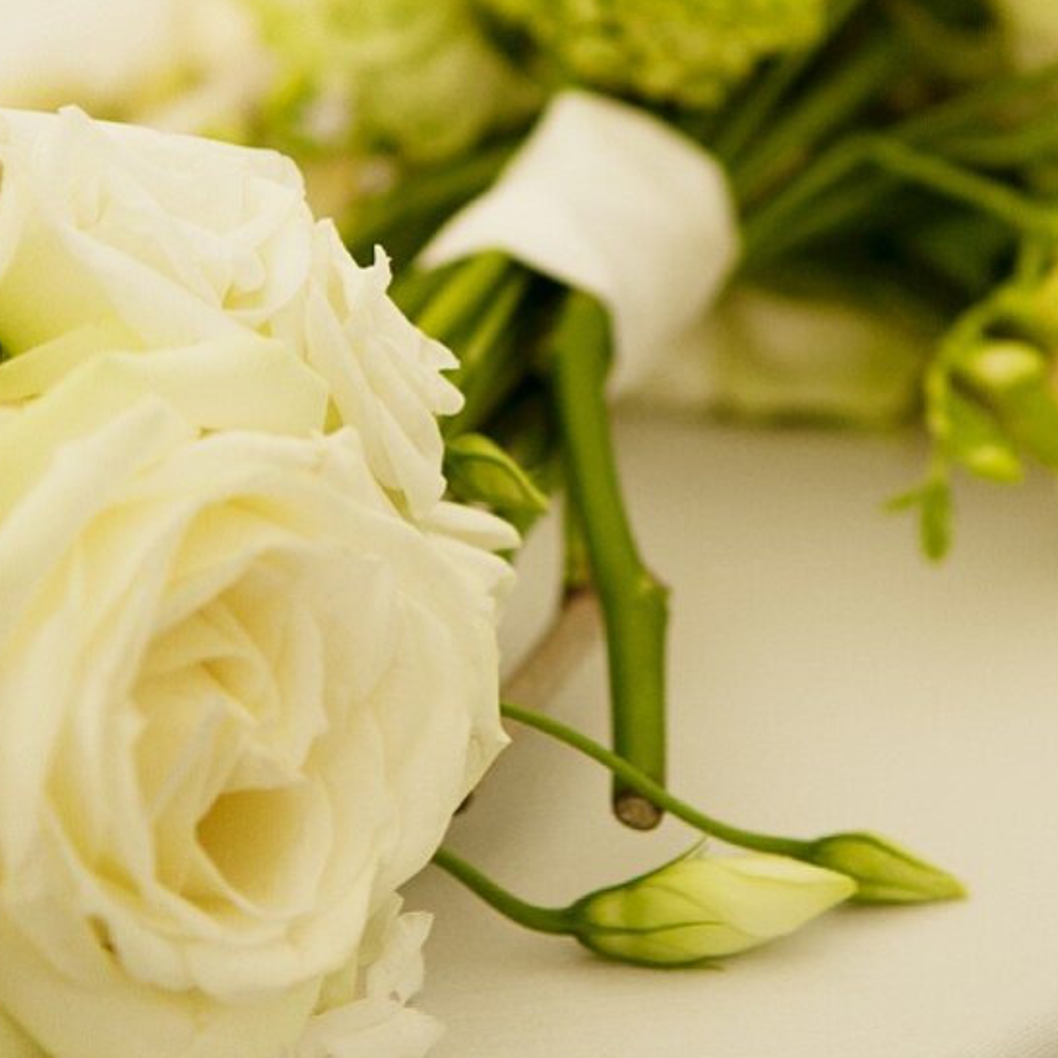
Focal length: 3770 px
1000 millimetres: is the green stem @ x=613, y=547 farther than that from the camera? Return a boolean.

false

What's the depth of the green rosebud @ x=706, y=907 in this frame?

468 millimetres

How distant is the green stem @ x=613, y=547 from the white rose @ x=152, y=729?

135 millimetres

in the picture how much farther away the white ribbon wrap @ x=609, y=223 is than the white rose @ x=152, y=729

177 millimetres

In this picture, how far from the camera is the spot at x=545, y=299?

590 millimetres

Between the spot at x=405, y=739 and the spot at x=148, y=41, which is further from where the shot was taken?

the spot at x=148, y=41

